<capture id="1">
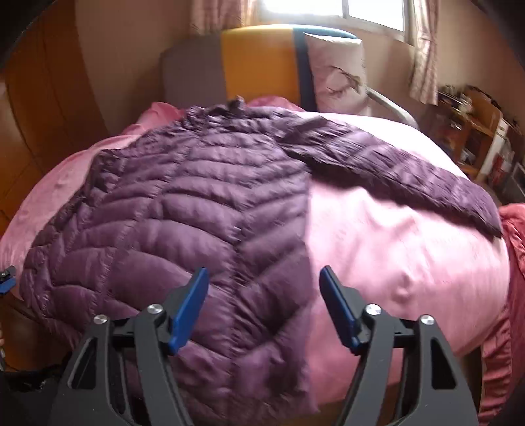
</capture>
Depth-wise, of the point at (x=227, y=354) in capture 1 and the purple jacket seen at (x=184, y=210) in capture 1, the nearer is the point at (x=227, y=354) in capture 1.
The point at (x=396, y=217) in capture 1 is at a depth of 259 millimeters.
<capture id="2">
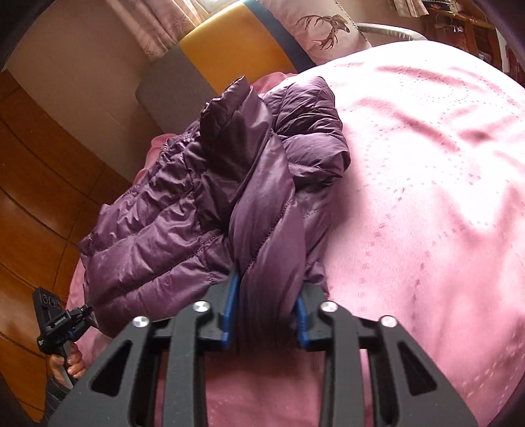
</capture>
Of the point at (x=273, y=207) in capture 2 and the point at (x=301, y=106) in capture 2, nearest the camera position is the point at (x=273, y=207) in capture 2.
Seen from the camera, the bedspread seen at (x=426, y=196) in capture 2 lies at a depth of 110 millimeters.
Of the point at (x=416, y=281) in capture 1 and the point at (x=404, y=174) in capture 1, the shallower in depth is the point at (x=416, y=281) in capture 1.
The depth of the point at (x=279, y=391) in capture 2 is 96 millimeters.
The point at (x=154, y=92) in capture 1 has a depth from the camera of 1156 millimeters.
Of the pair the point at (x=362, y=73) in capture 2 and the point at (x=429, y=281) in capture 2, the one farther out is the point at (x=362, y=73) in capture 2.
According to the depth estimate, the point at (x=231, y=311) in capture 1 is 181 millimeters from the camera.
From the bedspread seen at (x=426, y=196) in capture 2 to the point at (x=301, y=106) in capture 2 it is 146 millimeters.
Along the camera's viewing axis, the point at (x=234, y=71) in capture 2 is 761 millimeters out.
